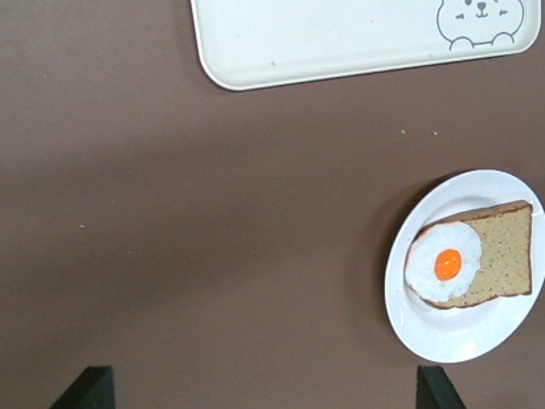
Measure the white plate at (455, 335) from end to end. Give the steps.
Real size ≈ 22.2 cm
Opposite edges: (421, 356), (511, 177)
Size in pixels = √((511 − 421)² + (356 − 177)²) = 200 px
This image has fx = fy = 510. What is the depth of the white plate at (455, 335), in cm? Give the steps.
Distance from the camera = focal length × real size ÷ size in pixels = 510 × 22.2 ÷ 200 = 56.6 cm
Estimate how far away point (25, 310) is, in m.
0.427
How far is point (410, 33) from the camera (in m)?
0.514
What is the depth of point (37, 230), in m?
0.419
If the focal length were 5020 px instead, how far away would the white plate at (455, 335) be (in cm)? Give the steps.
Distance from the camera = focal length × real size ÷ size in pixels = 5020 × 22.2 ÷ 200 = 557.2 cm
